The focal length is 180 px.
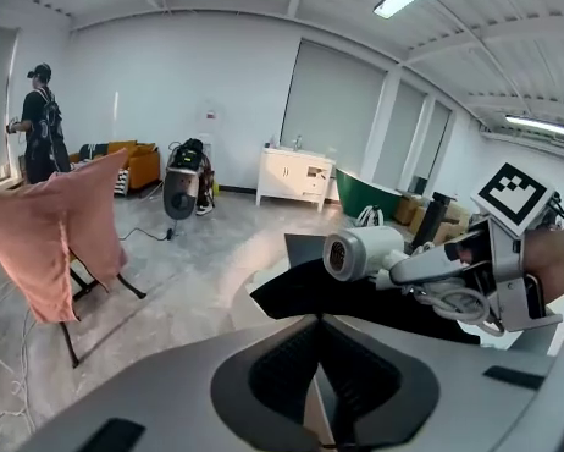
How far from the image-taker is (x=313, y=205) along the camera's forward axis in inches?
115.02

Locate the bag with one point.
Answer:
[326, 297]

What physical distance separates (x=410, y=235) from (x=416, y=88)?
2753 millimetres

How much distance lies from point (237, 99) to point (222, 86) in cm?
28.9

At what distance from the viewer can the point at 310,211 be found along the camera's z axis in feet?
8.770

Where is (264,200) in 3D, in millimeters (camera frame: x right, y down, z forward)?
(-265, -369, 2754)

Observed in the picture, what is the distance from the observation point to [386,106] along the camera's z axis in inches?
97.94

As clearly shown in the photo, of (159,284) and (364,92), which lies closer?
(159,284)

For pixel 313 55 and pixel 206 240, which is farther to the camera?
pixel 313 55

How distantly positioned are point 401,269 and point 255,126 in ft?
9.374

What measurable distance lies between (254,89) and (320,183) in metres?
1.666

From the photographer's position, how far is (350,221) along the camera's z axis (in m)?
2.578

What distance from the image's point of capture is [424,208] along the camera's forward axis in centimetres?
238.7

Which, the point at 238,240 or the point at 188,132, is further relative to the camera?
the point at 188,132

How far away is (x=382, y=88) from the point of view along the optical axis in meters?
2.427

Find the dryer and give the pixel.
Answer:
(365,253)

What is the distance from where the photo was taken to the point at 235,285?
1273 mm

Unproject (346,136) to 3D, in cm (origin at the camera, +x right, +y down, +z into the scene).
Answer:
(103.8, -153.1, 280.5)

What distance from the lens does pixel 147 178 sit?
7.942 ft
